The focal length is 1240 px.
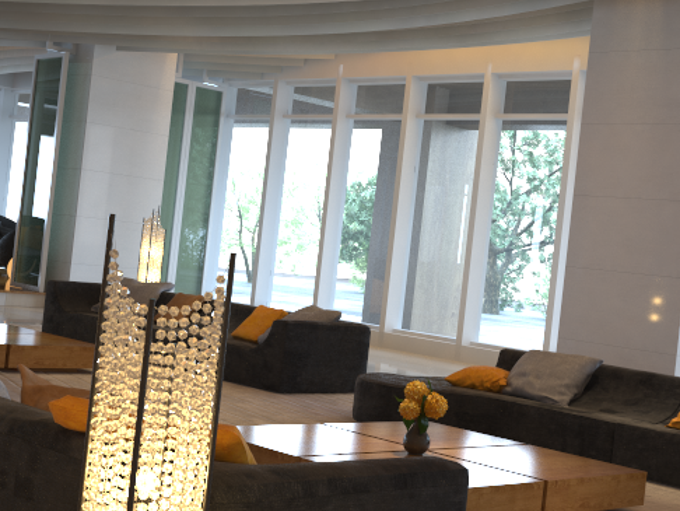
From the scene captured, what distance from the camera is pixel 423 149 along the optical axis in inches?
629

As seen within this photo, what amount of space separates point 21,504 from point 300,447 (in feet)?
7.67

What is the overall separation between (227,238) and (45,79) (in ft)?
11.3

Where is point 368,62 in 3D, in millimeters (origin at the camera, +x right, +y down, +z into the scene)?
(388, -2555, 16566)

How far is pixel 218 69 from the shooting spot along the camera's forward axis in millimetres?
18428

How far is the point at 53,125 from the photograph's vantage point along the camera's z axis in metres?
17.2

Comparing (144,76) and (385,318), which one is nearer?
(385,318)

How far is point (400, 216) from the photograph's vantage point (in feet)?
52.4

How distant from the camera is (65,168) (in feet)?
56.8

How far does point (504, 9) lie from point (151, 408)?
31.4ft

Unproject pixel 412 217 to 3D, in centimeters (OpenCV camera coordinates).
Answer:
(93, -49, 1603)

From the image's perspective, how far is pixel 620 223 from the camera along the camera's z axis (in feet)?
33.6

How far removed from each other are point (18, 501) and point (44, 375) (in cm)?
598

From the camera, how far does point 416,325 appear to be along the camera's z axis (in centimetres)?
1582

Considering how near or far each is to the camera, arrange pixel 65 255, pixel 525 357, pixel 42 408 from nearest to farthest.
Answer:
pixel 42 408 < pixel 525 357 < pixel 65 255

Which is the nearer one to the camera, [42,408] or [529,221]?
[42,408]

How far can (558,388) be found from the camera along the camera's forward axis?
8.13 m

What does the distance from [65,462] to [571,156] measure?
10.9 meters

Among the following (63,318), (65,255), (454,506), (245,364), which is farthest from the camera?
(65,255)

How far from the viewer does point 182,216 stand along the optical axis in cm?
1864

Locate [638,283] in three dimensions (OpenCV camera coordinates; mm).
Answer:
(2463, 231, 10059)

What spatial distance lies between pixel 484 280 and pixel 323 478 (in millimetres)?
11819
